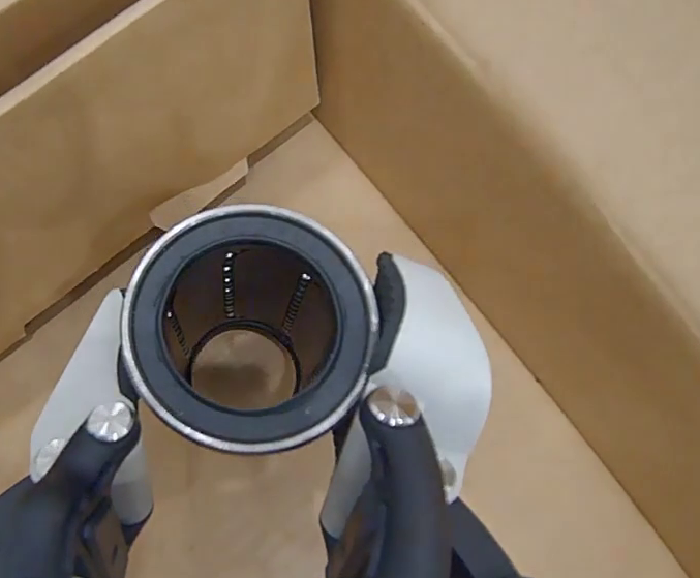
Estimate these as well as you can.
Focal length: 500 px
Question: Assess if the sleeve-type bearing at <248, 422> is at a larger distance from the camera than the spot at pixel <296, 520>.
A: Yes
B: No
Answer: B

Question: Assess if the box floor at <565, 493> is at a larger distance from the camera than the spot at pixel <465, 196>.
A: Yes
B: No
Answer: A

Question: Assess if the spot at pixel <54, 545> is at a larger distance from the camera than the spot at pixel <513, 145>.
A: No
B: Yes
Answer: A

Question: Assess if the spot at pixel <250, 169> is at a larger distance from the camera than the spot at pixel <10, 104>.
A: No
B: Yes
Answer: B

